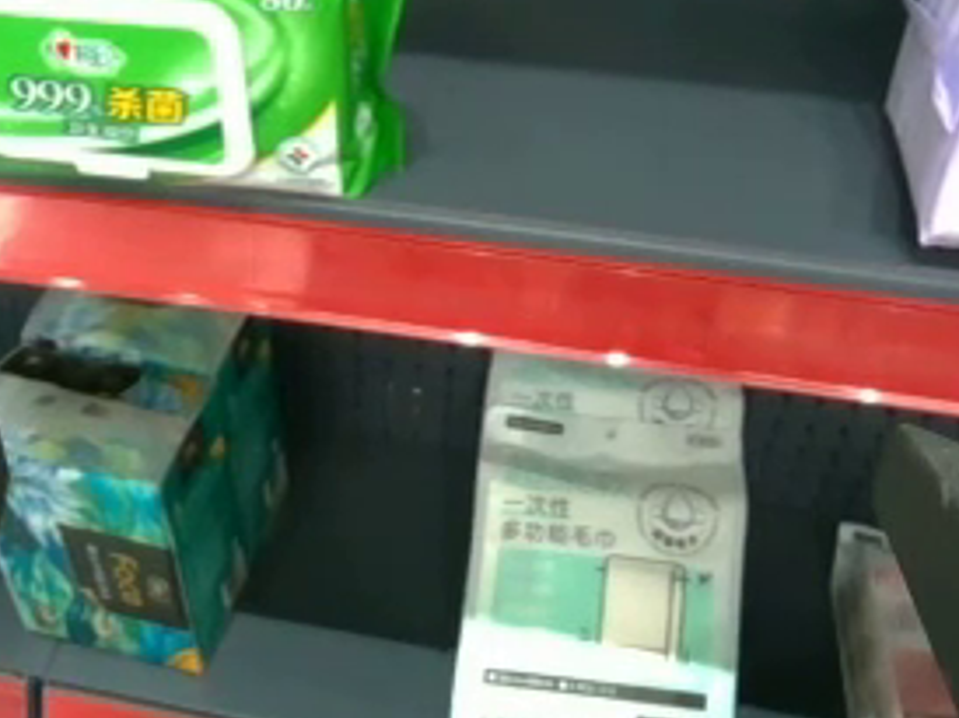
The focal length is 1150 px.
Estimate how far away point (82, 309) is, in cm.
70.6
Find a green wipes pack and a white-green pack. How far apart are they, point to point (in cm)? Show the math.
Green wipes pack: at (134, 22), depth ≈ 39.0 cm
White-green pack: at (593, 691), depth ≈ 69.9 cm
Offset across the image ≈ 35.2 cm
Depth offset = 69.9 - 39.0 = 30.9 cm
Distance = √(offset across the image² + depth offset²) = √(35.2² + 30.9²) = 46.8 cm
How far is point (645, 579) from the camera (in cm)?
71.1
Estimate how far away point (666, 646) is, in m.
0.704
